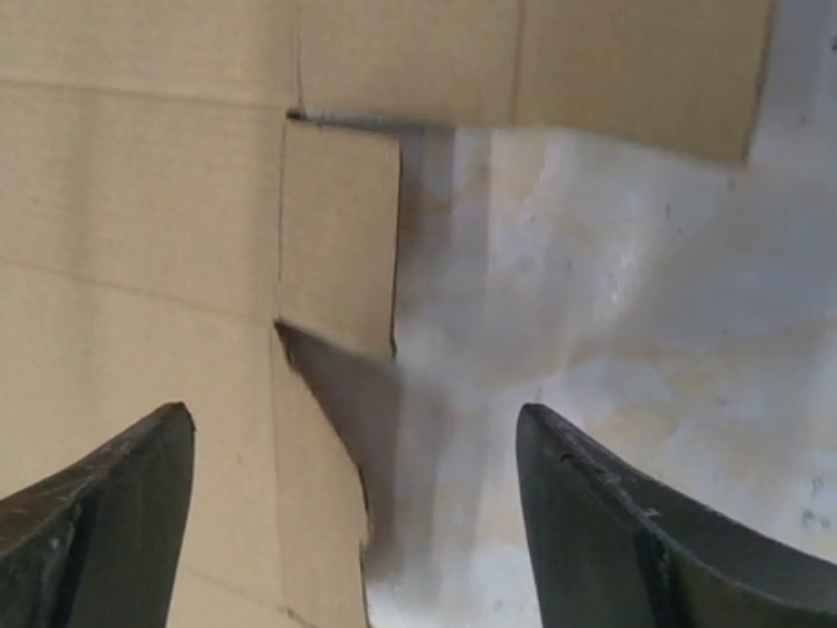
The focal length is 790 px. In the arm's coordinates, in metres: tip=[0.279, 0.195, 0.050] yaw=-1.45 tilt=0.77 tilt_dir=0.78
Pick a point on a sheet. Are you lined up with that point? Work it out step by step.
Sheet: pixel (60, 213)
Where the gripper would land if it went straight down: (435, 366)
Offset right in the image ≈ -0.114 m
Offset up in the image ≈ 0.026 m
Image right, in the arm's axes = (cos(yaw), sin(yaw)) = (cos(-1.45), sin(-1.45)) = (0.121, -0.993)
Image up, in the arm's axes = (-sin(yaw), cos(yaw)) = (0.993, 0.121)
Move = offset right × image right + offset up × image up = -0.114 × (0.121, -0.993) + 0.026 × (0.993, 0.121) = (0.012, 0.116) m
Goal = tip + move = (0.279, 0.195) + (0.012, 0.116) = (0.291, 0.311) m
Length of the move = √(0.012² + 0.116²) = 0.117 m
Lined up (within 0.02 m)? 0.117 ≥ 0.02, so no
